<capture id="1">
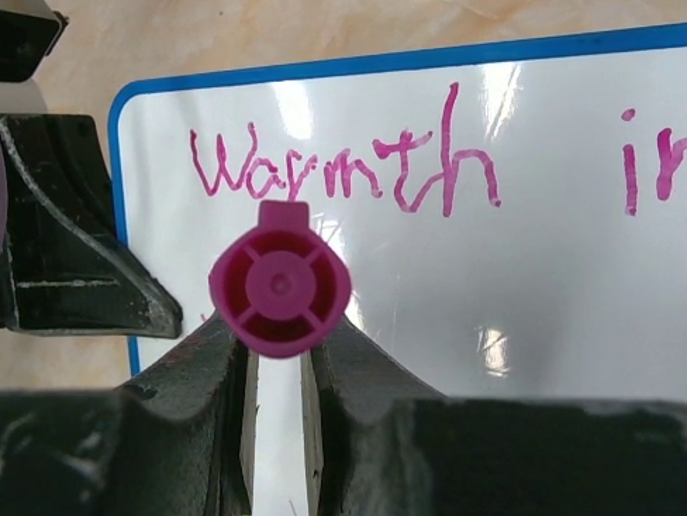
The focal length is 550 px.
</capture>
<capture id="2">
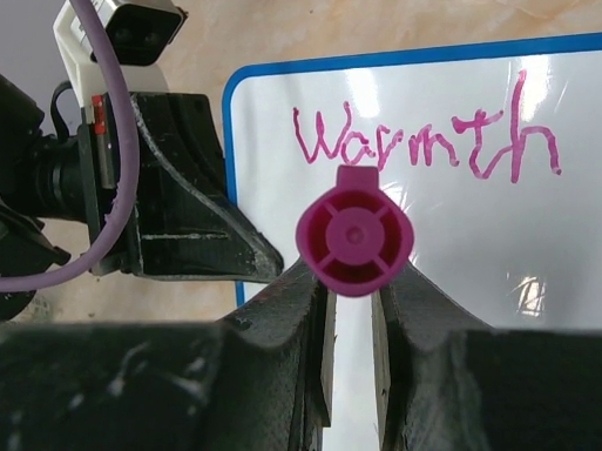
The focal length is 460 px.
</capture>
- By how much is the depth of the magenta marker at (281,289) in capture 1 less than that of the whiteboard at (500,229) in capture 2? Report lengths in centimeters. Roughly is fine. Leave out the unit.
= 10
